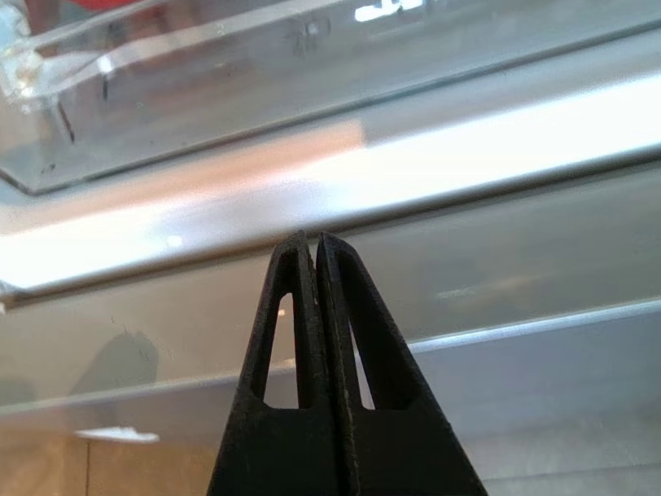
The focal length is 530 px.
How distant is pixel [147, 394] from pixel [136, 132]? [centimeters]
Around 13 centimeters
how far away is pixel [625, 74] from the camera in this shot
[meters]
Around 0.22 meters
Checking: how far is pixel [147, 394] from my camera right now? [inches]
Around 10 inches
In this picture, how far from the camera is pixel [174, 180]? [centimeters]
Around 24 centimeters
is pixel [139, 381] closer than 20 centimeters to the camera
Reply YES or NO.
NO
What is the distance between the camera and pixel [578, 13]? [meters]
Around 0.22 meters
